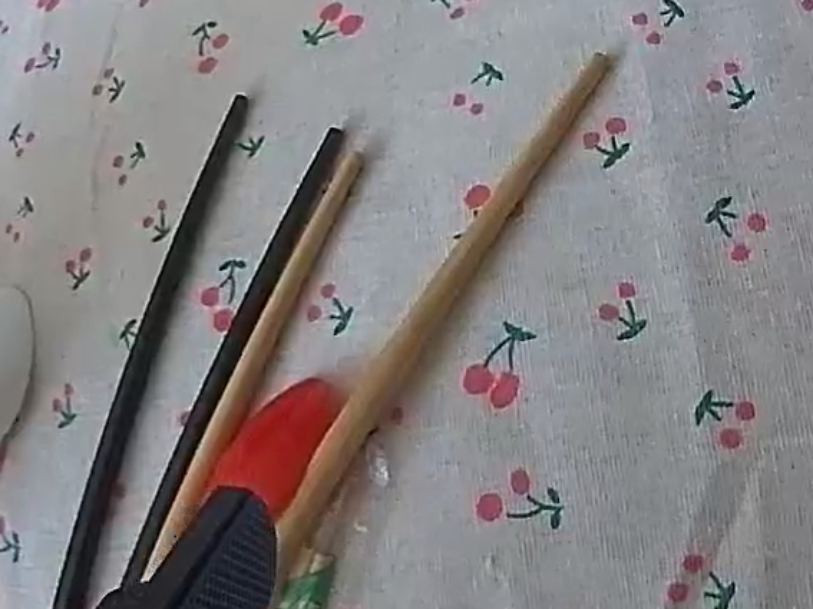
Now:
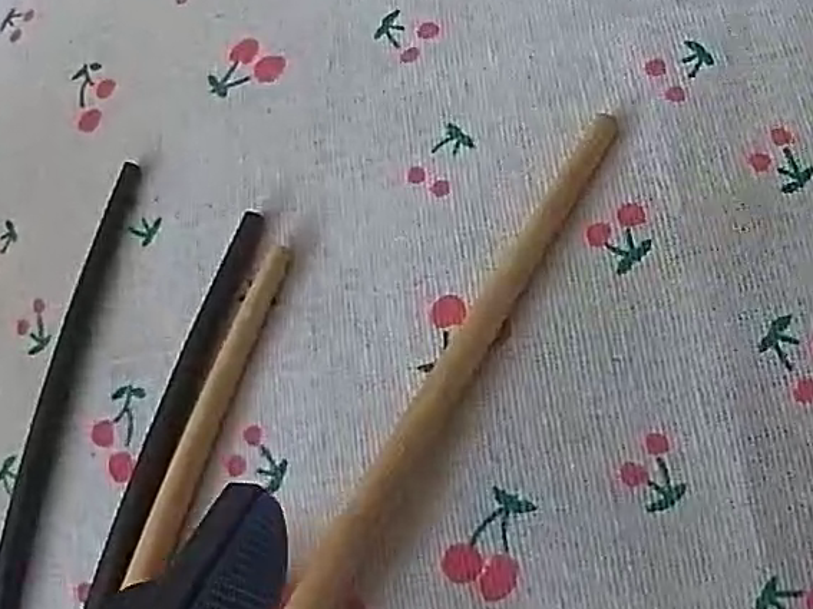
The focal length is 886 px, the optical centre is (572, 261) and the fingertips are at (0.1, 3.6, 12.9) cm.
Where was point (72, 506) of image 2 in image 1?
[179, 356]
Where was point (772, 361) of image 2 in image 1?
[714, 230]
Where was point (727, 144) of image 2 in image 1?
[691, 73]
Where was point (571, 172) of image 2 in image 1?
[572, 96]
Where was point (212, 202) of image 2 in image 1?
[305, 122]
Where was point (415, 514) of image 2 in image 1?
[444, 343]
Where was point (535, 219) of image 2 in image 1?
[544, 130]
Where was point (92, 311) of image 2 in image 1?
[205, 208]
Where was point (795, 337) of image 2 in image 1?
[733, 213]
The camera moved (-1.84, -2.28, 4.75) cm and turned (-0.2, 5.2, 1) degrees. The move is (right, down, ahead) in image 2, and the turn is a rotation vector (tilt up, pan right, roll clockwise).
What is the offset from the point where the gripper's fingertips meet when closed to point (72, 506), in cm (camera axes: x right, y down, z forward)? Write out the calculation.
Same point in image 1: (179, 356)
Lens distortion: too large to triangulate
Depth by eye ≈ 14.4 cm
Right of the camera ≈ -9.5 cm
Down from the camera ≈ 4.7 cm
From the fingertips = (right, down, depth) − fingertips = (-9.5, 4.7, 14.4) − (0.1, 3.6, 12.9) = (-9.6, 1.1, 1.5) cm
Between the fingers? no
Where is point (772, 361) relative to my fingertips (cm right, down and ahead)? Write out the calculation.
Same point in image 1: (714, 230)
Lens distortion: small
Corrected for the turn = (714, 230) rotated by (0.2, -5.2, -1) degrees = (632, 225)
Parallax in x = 632 − 772 = -140 px
Pixels from centre = 632 − 572 = 60 px
Depth = (focal length × move right − pixels from centre × move ahead) / parallax = (886 × (-1.84) − 60 × 4.75) / (-140) = (-1630.24 − 285) / (-140) = -1915.24 / (-140) = 13.7 cm
Right of the camera = (x − centre x) × depth / focal length = (772 − 572) × 13.7 / 886 = 3.1 cm
Down from the camera = (y − centre y) × depth / focal length = (361 − 261) × 13.7 / 886 = 1.5 cm
From the fingertips = (right, down, depth) − fingertips = (3.1, 1.5, 13.7) − (0.1, 3.6, 12.9) = (3.0, -2.1, 0.8) cm
Between the fingers? no
